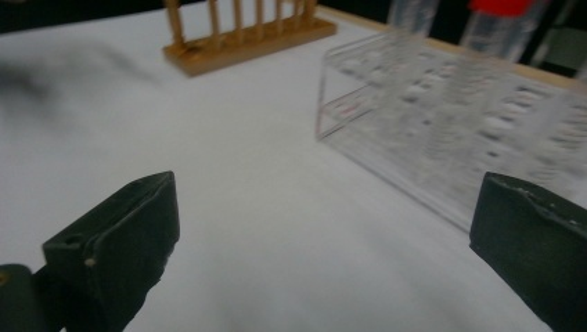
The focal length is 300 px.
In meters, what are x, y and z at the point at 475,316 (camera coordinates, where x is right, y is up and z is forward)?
(0.091, -0.075, 0.148)

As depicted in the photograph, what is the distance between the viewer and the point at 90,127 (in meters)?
0.257

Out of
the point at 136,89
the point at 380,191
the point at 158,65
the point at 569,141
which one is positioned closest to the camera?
the point at 569,141

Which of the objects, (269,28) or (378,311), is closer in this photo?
(378,311)

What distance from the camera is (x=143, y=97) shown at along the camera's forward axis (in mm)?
299

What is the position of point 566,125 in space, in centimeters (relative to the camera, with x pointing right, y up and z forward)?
(14.1, 2.1, 15.3)

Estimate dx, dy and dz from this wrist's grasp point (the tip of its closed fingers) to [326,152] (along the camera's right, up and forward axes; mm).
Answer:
(18, 19, 130)

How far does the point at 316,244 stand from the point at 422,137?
0.310ft

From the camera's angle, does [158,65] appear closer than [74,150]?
No

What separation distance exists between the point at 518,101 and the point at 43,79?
428mm

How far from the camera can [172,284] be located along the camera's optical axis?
0.511 ft

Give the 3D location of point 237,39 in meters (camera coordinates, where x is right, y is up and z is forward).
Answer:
(-0.066, 0.152, 0.359)

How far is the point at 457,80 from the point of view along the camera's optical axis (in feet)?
0.511

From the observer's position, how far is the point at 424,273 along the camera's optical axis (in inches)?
6.51

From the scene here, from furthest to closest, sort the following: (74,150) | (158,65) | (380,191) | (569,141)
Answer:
(158,65) → (74,150) → (380,191) → (569,141)

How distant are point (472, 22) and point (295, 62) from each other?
9.97 inches

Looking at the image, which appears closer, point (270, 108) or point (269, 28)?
point (270, 108)

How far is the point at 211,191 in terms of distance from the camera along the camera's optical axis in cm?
20.7

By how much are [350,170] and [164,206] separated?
0.168 m

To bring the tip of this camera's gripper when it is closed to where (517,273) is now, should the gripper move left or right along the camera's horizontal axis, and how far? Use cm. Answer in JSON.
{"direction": "right", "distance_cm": 4.6}

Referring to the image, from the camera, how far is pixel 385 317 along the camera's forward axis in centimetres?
14.7

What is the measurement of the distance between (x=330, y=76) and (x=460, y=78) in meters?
0.206

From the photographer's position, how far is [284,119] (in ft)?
0.909

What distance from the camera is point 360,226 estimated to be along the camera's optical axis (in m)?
0.189

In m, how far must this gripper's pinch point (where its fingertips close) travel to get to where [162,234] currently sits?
0.056

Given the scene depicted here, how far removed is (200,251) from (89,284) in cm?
12.0

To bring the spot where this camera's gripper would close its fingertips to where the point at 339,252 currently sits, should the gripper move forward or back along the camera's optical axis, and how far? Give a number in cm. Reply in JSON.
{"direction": "forward", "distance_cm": 6.2}
